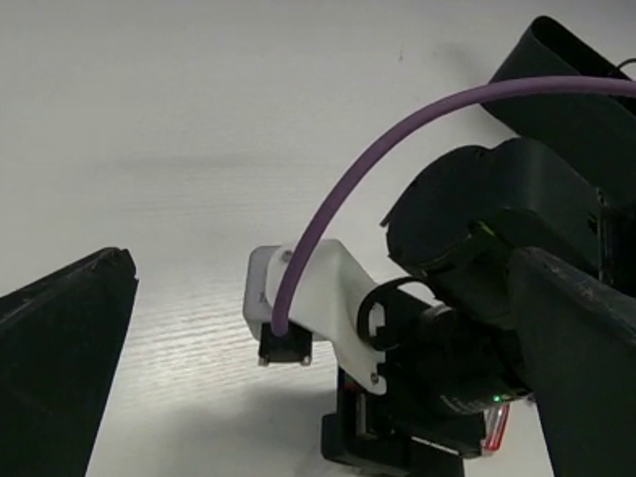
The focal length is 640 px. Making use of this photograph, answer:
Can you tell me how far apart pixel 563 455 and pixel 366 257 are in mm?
377

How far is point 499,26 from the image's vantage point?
2.341ft

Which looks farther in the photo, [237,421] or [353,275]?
[237,421]

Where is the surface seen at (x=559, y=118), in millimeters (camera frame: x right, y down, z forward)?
(228, -113, 583)

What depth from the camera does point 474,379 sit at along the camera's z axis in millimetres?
287

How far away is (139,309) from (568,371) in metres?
0.342

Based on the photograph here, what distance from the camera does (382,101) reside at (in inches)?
23.08

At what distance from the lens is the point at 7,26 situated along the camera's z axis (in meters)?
0.487

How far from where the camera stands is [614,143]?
56.4 cm

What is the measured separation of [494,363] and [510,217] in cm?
9.1

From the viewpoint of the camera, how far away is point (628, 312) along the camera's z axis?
0.098 m

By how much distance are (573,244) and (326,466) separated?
252 mm

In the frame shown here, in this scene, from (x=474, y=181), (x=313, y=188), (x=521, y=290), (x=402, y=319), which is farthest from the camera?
(x=313, y=188)

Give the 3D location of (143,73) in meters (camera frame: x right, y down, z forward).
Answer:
(-0.141, -0.134, 0.509)

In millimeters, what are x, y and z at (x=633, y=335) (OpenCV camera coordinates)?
(45, 14, 89)

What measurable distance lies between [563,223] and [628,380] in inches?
5.30

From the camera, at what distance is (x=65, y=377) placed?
118 millimetres

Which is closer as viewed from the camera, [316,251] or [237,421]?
[316,251]

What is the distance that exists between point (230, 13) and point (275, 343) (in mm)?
393

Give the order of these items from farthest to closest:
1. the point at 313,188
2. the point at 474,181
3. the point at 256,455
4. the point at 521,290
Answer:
the point at 313,188 → the point at 256,455 → the point at 474,181 → the point at 521,290

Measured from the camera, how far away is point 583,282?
11.5 centimetres

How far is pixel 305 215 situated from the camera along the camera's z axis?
1.621 ft
